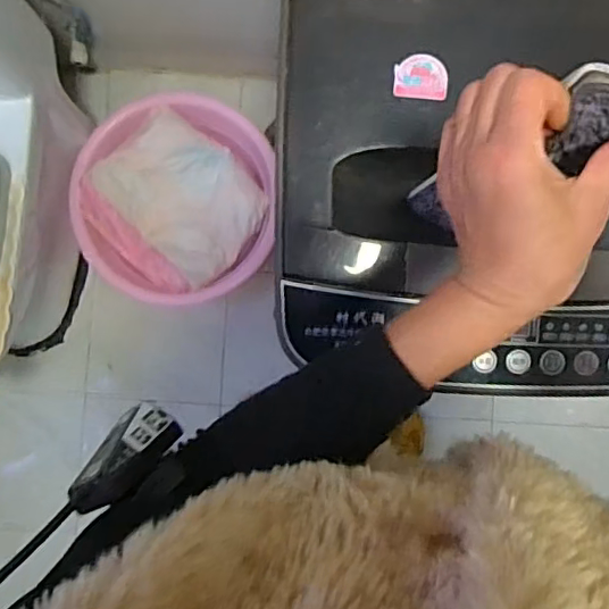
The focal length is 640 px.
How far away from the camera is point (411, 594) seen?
0.858 feet

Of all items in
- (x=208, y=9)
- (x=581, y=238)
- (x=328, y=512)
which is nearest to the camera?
(x=328, y=512)

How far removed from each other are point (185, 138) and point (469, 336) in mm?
1100

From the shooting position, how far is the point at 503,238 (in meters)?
0.318

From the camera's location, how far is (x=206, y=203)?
4.424 ft

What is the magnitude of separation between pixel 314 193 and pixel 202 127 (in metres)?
0.799

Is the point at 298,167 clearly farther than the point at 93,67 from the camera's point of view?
No

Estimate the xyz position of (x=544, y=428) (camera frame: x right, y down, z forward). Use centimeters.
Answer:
(58.8, 30.4, 156.4)

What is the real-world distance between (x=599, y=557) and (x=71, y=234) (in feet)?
3.977

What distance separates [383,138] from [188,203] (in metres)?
0.817

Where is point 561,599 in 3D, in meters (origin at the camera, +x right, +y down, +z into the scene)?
(0.093, 0.106, 0.231)

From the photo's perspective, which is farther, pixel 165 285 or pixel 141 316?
pixel 141 316

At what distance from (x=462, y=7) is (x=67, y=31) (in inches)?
35.90

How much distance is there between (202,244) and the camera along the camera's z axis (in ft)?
4.468

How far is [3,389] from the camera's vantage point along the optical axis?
4.539ft

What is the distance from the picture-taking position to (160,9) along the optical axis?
1.237 meters

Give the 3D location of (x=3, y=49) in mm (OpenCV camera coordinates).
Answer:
(-439, -372, 934)

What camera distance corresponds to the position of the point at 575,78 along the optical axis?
0.319 m

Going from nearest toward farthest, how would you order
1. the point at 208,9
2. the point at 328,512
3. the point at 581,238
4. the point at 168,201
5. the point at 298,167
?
1. the point at 328,512
2. the point at 581,238
3. the point at 298,167
4. the point at 208,9
5. the point at 168,201

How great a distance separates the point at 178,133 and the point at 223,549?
3.843 feet

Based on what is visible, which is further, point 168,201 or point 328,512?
point 168,201

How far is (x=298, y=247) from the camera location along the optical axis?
0.607m

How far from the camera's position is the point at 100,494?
0.332 metres
